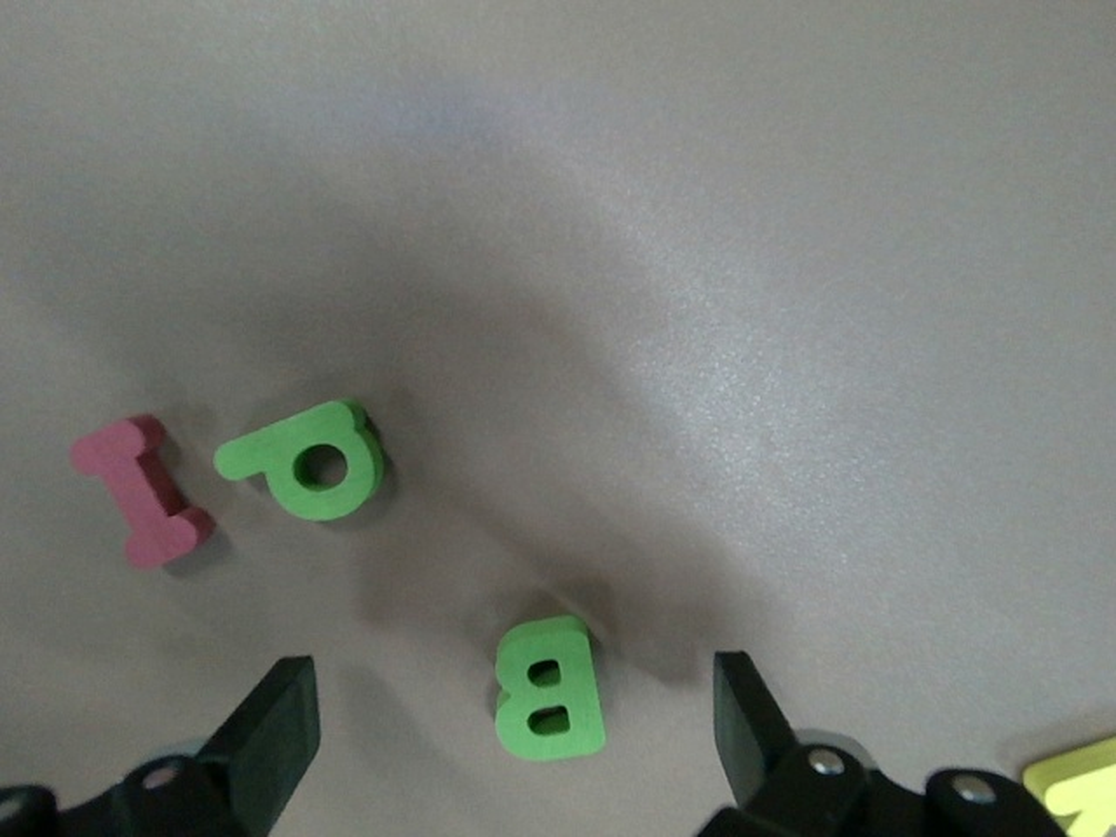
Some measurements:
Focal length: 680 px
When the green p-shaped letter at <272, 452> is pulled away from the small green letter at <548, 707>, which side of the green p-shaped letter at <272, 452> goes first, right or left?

left

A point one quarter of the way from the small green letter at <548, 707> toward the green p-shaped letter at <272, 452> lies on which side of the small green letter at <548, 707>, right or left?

left

